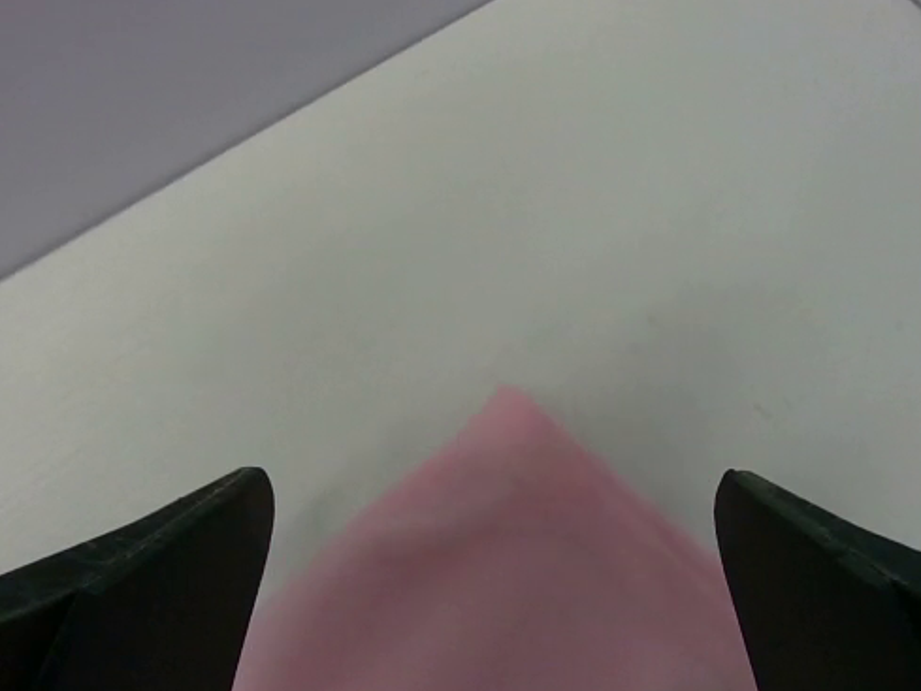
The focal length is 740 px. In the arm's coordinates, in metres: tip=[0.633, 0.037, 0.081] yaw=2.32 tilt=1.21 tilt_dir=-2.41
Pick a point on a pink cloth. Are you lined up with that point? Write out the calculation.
Pink cloth: pixel (507, 656)
Where the gripper would land if lowered vertically: (471, 524)
Offset right in the image: about 0.010 m
Offset up in the image: about -0.035 m
Image right, in the arm's axes = (cos(yaw), sin(yaw)) = (cos(2.32), sin(2.32)) = (-0.681, 0.732)
Image up, in the arm's axes = (-sin(yaw), cos(yaw)) = (-0.732, -0.681)
Move = offset right * image right + offset up * image up = 0.010 * (-0.681, 0.732) + (-0.035) * (-0.732, -0.681) = (0.019, 0.031) m
Target = tip + move = (0.633, 0.037) + (0.019, 0.031) = (0.652, 0.068) m
Length of the move = sqrt(0.019^2 + 0.031^2) = 0.036 m
Lined up (within 0.02 m)? 0.036 >= 0.02, so no
